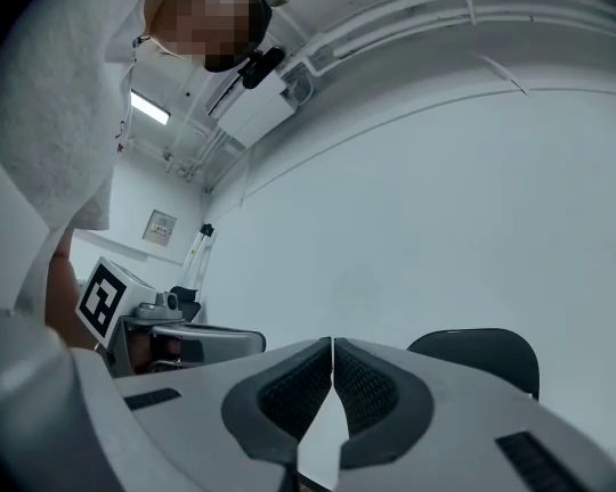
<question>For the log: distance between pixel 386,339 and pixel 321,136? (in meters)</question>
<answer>1.37m</answer>
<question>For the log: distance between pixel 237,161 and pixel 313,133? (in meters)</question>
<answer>1.52m</answer>
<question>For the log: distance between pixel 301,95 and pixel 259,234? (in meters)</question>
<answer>1.45m</answer>
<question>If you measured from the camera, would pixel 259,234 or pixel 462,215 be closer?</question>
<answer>pixel 462,215</answer>
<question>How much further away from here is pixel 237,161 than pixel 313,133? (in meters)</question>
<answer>1.04m</answer>
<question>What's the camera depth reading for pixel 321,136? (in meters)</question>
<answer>1.19m</answer>
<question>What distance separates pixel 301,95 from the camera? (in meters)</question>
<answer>1.41m</answer>
